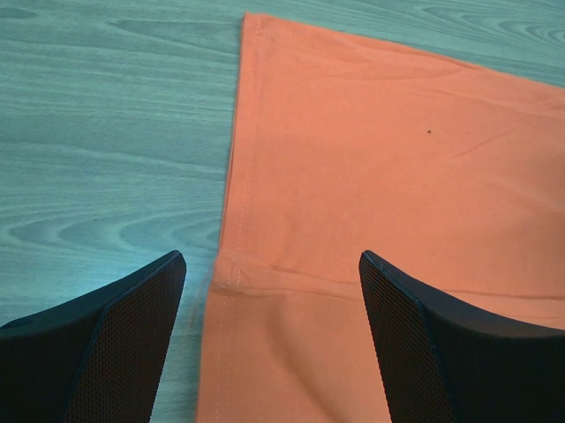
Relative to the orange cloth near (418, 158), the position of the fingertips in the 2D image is lower.
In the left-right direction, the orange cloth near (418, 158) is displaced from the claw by 12.1 cm to the right.
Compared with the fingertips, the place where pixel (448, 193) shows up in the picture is higher.
